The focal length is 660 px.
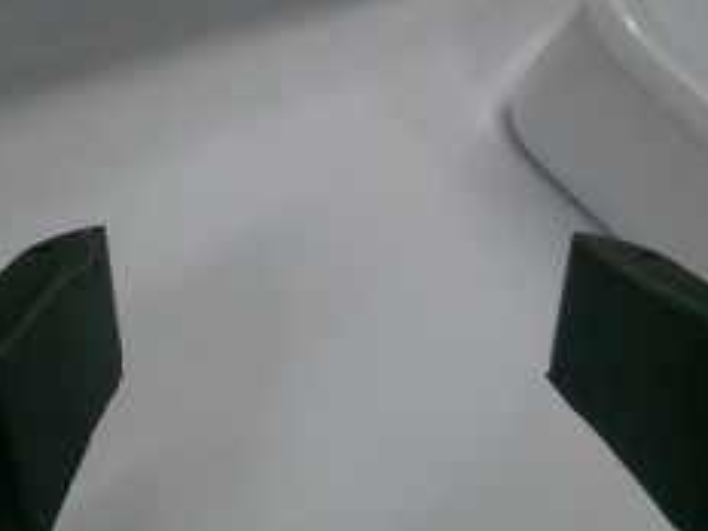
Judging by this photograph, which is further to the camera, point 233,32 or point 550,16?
point 550,16

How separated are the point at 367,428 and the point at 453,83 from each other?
0.479 ft

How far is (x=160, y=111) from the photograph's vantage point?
206 millimetres

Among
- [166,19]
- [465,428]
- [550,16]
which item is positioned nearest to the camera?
[465,428]

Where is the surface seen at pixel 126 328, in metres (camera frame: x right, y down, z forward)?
(-0.060, 0.016, 0.168)

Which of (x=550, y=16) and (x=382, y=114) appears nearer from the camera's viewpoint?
(x=382, y=114)

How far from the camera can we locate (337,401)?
182mm

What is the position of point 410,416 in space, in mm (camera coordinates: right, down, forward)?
(16, 43, 189)

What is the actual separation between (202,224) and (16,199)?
0.052 meters

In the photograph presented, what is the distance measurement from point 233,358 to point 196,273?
1.07 inches

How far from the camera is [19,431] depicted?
7.1 cm

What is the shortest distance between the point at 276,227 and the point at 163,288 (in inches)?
1.64

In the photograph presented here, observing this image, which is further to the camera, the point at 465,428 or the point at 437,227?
the point at 437,227

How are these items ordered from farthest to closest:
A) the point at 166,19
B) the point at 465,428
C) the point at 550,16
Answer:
the point at 550,16 → the point at 166,19 → the point at 465,428

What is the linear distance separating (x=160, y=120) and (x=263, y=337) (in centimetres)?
7.8

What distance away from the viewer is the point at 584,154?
9.77 inches

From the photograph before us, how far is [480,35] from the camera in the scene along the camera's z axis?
11.24 inches

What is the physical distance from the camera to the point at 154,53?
0.707 feet

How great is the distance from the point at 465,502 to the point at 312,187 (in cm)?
10.5

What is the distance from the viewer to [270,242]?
198 mm

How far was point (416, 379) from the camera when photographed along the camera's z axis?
19.6 cm

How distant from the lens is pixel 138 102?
204 millimetres

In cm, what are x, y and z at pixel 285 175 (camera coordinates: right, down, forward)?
(-2.3, -2.9, 21.3)
